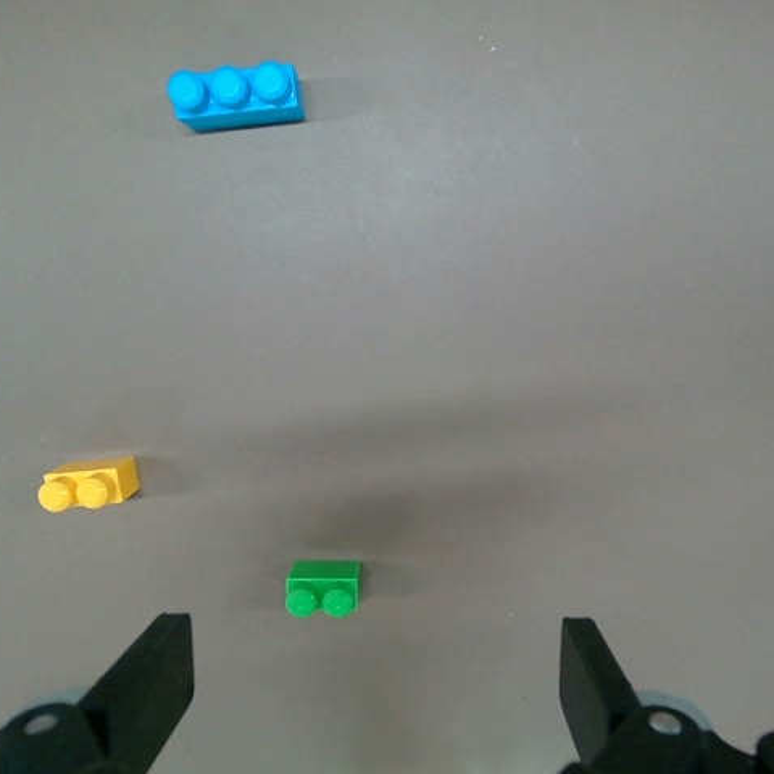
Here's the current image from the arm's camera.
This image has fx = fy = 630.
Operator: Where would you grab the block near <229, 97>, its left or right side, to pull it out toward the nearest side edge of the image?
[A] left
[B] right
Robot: A
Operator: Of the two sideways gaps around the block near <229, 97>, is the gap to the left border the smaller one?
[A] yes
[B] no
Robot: A
